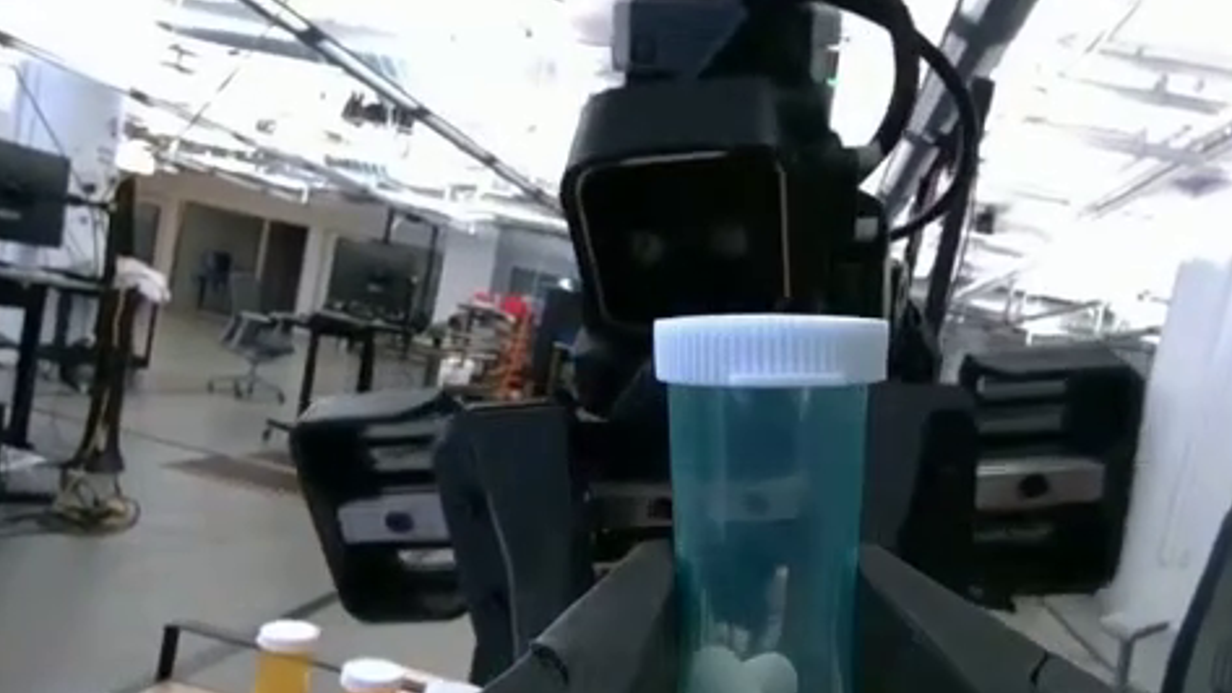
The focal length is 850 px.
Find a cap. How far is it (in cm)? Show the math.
Pixel: (712, 350)
Edge pixels: (655, 351), (886, 351)
Span in the image = 886 − 655 = 231 px
True span ≈ 2.5 cm
Distance = focal length × true span / span in the image = 850 × 2.5 / 231 = 9.2 cm
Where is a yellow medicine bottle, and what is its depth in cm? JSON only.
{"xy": [285, 636], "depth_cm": 40.2}
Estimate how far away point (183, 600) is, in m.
2.914
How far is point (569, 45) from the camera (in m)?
4.856
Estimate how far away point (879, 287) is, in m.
0.188
